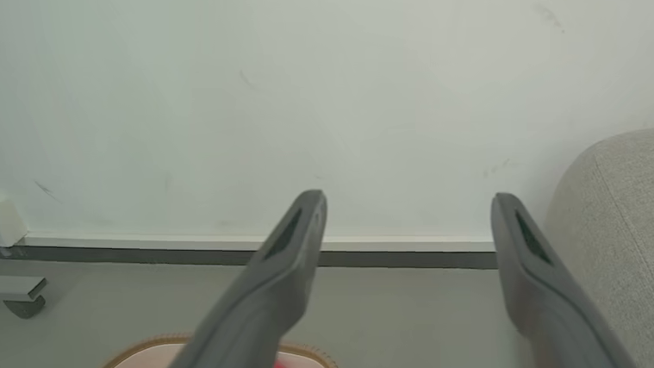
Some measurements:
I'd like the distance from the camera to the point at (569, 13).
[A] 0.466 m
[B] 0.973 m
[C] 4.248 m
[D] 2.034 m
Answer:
A
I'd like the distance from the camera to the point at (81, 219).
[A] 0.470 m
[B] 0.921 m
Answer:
B
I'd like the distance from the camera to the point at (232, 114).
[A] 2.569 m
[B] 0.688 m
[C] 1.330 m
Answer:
B
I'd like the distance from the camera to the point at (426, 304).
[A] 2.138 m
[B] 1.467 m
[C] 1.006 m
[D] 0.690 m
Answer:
D
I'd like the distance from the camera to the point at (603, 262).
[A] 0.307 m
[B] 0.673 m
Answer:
A
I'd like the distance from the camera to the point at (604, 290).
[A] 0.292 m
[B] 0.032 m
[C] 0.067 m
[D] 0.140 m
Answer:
A
